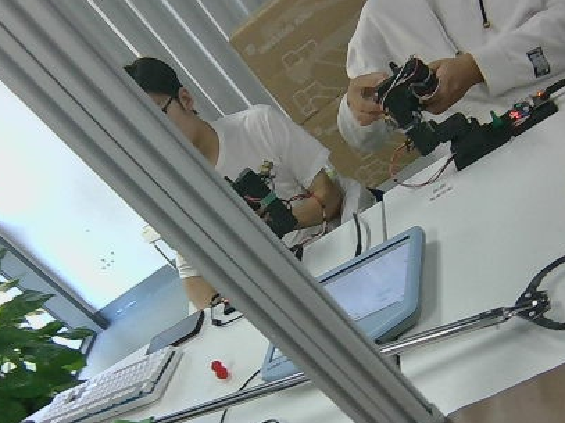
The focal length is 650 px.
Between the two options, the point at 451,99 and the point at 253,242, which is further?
the point at 451,99

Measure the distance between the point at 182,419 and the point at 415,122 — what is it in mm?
643

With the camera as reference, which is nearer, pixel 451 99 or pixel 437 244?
pixel 437 244

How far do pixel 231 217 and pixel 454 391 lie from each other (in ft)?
1.318

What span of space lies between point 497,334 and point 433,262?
8.83 inches

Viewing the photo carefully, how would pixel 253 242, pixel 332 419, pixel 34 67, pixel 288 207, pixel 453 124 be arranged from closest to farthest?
pixel 34 67 → pixel 253 242 → pixel 332 419 → pixel 453 124 → pixel 288 207

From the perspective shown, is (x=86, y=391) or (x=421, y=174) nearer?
(x=421, y=174)

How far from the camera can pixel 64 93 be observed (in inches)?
17.84

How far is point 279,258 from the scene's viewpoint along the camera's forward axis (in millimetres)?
511

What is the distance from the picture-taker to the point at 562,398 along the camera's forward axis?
540 mm

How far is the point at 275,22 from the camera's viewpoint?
9.345 ft

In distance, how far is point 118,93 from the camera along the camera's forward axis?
0.457 metres

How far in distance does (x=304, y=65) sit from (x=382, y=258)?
6.650ft

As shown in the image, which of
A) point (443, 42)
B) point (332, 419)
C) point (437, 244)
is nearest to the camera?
point (332, 419)

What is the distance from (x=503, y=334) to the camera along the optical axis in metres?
0.754

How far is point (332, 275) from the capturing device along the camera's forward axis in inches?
42.76

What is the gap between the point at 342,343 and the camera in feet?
1.778

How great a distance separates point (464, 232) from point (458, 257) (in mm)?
57

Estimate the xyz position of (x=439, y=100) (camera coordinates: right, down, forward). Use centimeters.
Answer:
(31.5, -22.3, 129.1)

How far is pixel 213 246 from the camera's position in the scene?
0.504 m

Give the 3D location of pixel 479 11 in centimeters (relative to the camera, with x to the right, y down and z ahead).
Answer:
(41.8, -42.4, 136.9)

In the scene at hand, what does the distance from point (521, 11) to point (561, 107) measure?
36.0 centimetres

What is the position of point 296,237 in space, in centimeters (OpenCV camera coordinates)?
(2.9, 5.5, 133.3)
